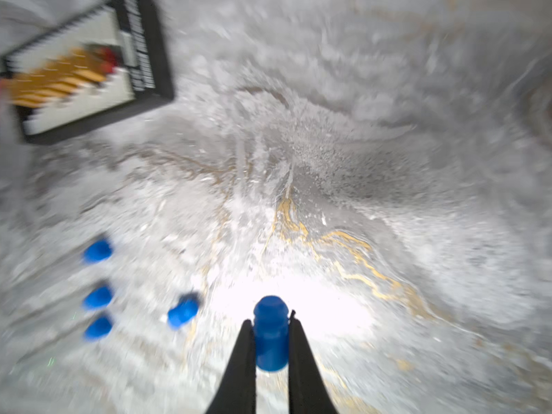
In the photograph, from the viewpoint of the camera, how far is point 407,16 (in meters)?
0.14

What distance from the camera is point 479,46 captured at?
5.06 inches

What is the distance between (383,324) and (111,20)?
27.9cm

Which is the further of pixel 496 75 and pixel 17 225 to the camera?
pixel 17 225

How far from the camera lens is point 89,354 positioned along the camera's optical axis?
23.9cm

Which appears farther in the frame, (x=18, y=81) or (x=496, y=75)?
(x=18, y=81)

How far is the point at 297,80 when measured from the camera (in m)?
0.16

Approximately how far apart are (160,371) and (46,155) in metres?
0.22

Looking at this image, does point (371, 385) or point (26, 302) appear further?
point (26, 302)

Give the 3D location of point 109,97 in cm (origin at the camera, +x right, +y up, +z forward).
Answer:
(-12.6, 7.8, 17.6)

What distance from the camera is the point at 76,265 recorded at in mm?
229

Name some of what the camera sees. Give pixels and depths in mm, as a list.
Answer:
- blue stopper (270, 338): 83 mm

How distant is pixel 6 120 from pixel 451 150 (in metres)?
0.39

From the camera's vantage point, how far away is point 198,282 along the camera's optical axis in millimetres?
195

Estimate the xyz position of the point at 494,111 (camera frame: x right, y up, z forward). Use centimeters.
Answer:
(12.5, 5.1, 13.0)

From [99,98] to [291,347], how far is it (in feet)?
0.69

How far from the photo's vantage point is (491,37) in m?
0.13

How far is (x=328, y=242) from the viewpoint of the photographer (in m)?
0.16
